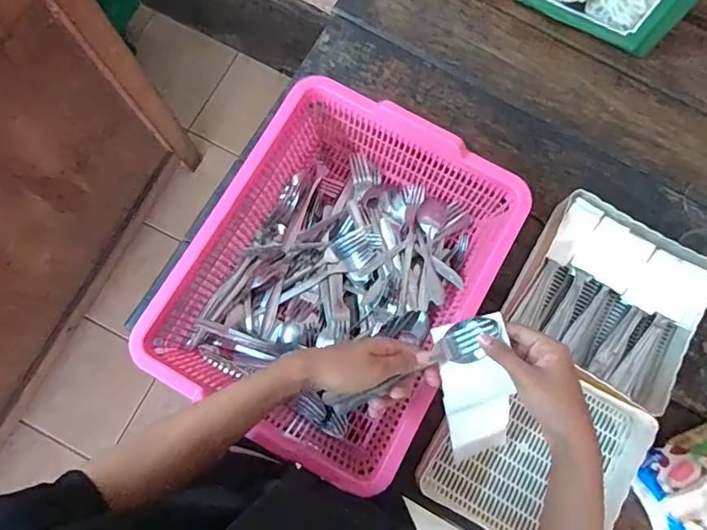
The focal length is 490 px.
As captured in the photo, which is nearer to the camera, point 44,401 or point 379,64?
point 379,64

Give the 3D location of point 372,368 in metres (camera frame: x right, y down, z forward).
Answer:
(0.018, 0.094, 0.445)

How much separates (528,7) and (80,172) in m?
0.855

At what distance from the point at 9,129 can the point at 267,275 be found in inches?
20.66

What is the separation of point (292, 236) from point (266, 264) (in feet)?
0.159

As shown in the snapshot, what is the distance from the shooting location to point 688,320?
610 millimetres

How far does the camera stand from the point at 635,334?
622mm

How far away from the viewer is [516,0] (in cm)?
74.8

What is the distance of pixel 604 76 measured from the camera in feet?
2.414

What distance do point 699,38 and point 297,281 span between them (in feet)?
2.374

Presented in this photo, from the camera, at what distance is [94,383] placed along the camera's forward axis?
1.280m

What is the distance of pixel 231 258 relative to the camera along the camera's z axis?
0.618 meters

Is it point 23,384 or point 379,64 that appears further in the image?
point 23,384

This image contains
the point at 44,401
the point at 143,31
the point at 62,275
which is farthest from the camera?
the point at 143,31

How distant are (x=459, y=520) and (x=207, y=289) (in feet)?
1.285

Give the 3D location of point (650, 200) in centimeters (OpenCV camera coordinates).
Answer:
(41.8, -9.1, 69.3)

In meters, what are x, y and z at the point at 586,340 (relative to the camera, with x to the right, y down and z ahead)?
(0.301, 0.098, 0.636)

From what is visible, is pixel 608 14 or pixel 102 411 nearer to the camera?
pixel 608 14

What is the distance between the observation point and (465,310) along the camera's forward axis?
53.7 cm

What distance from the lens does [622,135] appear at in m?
0.718

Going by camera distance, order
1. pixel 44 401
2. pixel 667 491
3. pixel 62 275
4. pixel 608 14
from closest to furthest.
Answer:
pixel 667 491
pixel 608 14
pixel 62 275
pixel 44 401

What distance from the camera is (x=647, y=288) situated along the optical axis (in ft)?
2.037

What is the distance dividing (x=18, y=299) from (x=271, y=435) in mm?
756
